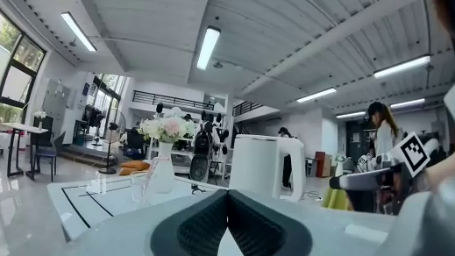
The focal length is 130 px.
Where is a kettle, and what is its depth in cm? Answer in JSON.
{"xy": [257, 167], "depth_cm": 29.8}
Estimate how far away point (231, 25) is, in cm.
190.9
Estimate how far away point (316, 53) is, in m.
2.192
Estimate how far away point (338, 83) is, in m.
3.004
